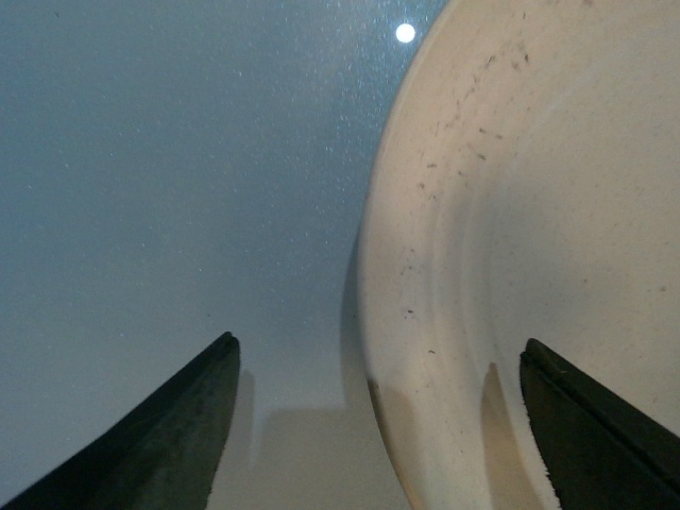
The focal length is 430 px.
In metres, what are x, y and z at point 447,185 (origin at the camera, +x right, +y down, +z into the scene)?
(0.029, -0.020, 0.115)

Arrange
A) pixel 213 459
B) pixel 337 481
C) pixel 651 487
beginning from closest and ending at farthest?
pixel 651 487, pixel 213 459, pixel 337 481

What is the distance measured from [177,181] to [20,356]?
0.08 meters

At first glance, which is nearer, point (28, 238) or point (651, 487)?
point (651, 487)

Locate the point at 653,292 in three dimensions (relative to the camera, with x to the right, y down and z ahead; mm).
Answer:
(89, 9, 119)

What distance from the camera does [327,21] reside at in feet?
0.45

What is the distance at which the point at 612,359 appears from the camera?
120mm

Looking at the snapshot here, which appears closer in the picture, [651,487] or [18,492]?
[651,487]

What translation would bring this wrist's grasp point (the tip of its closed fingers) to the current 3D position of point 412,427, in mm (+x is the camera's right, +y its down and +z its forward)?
(9, 20, 4)

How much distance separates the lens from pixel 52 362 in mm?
137

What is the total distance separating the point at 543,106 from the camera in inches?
4.74

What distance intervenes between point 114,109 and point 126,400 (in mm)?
95

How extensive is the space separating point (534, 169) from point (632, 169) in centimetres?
2.8

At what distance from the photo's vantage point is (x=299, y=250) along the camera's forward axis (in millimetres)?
135

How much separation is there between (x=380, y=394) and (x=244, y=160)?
0.275 ft

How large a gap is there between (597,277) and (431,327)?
2.02 inches

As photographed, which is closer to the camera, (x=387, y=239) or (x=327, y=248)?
(x=387, y=239)

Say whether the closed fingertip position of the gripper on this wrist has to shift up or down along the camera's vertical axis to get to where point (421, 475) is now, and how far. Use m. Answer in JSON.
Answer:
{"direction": "down", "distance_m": 0.031}

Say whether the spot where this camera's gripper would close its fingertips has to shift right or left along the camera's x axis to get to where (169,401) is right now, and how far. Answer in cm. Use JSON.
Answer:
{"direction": "left", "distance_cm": 4.0}

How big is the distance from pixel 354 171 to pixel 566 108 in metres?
0.06

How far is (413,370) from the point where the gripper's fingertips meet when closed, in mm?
14

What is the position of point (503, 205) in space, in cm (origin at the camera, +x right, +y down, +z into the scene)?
(4.7, -1.6, 12.1)

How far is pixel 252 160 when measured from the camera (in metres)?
0.14

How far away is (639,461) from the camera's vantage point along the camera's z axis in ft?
0.22

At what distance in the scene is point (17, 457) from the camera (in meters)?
0.13

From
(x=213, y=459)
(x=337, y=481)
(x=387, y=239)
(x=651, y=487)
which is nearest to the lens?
(x=651, y=487)

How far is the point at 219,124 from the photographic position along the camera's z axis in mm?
138
